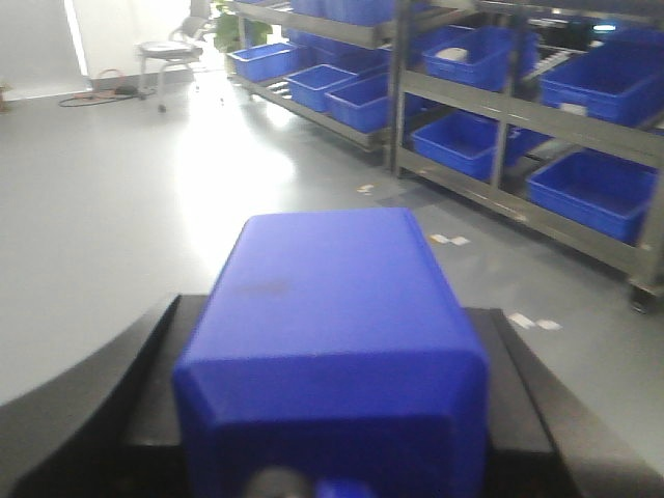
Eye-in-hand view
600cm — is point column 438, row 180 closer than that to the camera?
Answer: yes
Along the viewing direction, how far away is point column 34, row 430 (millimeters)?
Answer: That's 67mm.
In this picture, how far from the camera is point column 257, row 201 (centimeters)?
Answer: That's 254.8cm.
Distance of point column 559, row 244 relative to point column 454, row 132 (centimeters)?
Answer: Around 82.6cm, point to point.
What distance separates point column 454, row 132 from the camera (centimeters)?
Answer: Somewhere near 265.8cm.
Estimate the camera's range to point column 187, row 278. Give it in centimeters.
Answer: I'd estimate 194.8cm.
